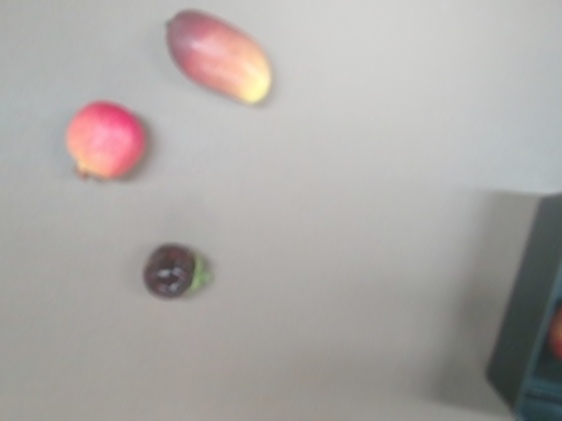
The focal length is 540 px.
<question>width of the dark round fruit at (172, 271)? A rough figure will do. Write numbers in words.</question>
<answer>seven centimetres</answer>
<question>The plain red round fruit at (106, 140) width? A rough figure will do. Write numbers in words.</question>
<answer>eight centimetres</answer>
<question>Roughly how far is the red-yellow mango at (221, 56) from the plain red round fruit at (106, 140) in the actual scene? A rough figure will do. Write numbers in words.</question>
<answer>fourteen centimetres</answer>
